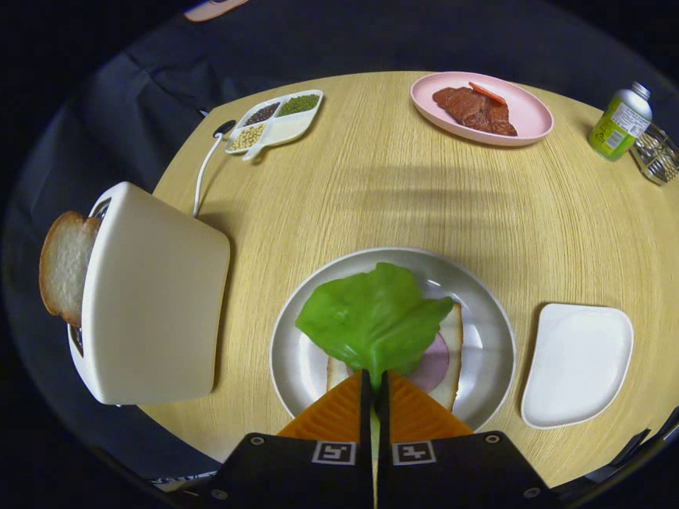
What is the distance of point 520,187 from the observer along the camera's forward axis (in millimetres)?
224

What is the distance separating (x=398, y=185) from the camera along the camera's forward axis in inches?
10.48

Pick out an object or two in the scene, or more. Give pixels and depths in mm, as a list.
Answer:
- lettuce leaf (373,319): 148 mm
- tabletop (378,192): 270 mm
- grey plate (486,308): 174 mm

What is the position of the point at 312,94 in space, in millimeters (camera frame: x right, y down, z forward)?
(-62, -335, 380)

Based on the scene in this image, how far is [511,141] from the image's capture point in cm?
22.2

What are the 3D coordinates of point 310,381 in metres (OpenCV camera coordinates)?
(-0.031, 0.133, 0.209)

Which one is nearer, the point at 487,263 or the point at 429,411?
the point at 429,411

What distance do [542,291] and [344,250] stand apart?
20.3 cm

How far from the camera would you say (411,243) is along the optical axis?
9.37 inches

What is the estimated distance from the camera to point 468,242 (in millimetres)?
222

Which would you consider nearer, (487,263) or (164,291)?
(164,291)

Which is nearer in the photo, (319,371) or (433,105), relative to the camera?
(319,371)

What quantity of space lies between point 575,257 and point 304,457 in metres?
0.291

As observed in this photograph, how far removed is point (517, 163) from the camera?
0.236 metres

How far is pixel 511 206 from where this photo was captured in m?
0.220

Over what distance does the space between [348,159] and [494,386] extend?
1.051 ft

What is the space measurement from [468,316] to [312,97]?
0.459m

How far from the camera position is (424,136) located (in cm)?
28.6
